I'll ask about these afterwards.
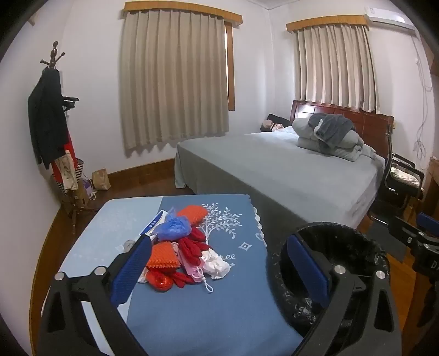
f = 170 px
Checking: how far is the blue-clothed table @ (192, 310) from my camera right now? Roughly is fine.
25 cm.
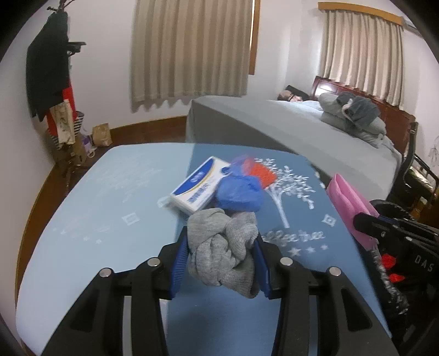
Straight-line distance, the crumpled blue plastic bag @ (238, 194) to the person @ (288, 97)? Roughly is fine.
284 cm.
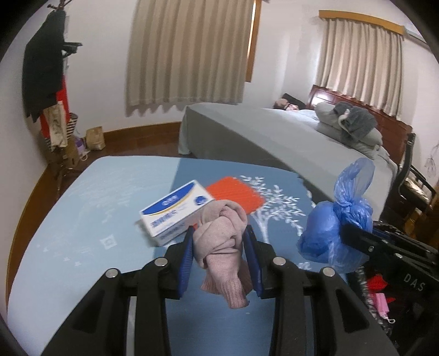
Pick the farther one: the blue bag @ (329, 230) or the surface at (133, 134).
The surface at (133, 134).
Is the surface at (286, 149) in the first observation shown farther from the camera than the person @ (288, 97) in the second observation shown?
No.
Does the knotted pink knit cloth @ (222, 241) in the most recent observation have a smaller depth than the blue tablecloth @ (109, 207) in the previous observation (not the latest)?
Yes.
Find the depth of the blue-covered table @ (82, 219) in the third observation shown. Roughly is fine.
23 cm.
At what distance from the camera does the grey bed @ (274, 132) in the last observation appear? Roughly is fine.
97 cm.
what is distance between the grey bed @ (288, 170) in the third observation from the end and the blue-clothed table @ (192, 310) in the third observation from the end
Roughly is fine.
93 cm.
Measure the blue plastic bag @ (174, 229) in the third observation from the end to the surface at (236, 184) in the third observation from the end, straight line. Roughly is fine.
65 cm.
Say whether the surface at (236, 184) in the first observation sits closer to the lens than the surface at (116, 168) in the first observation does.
Yes.
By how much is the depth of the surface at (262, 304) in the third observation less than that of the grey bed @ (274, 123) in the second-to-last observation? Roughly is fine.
74 cm.
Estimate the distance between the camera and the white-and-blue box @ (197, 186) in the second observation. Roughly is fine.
25 cm.
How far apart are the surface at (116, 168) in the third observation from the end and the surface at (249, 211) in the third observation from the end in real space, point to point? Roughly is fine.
207 cm.
